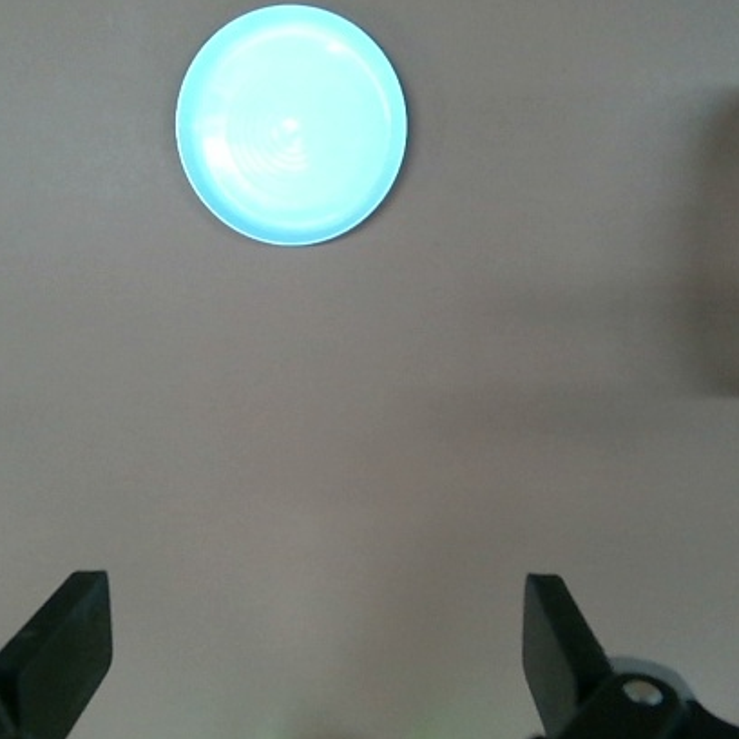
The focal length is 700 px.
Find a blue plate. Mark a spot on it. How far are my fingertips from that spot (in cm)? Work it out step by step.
Where the fingertips would meet: at (316, 613), depth ≈ 16.4 cm
Blue plate: at (292, 113), depth ≈ 56.5 cm
Ahead = object depth − fingertip depth = 56.5 − 16.4 = 40.1 cm
Right of the fingertips ≈ -4.5 cm
Down from the fingertips ≈ -25.2 cm
Straight-line distance = √(ahead² + right² + down²) = √(40.1² + (-4.5)² + (-25.2)²) = 47.6 cm
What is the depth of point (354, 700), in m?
0.671
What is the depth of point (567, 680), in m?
0.119
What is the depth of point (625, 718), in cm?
9.9
